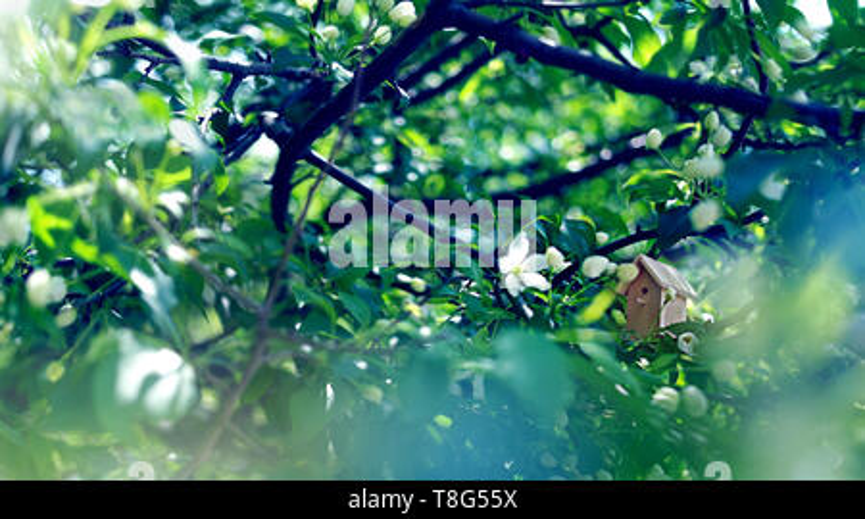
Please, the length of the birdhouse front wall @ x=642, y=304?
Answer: About 2.1 inches.
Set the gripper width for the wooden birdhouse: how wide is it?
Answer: 2.2 inches
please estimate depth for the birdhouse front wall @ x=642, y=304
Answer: About 27.1 inches from the camera.
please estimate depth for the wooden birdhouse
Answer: I'd say 26.3 inches.
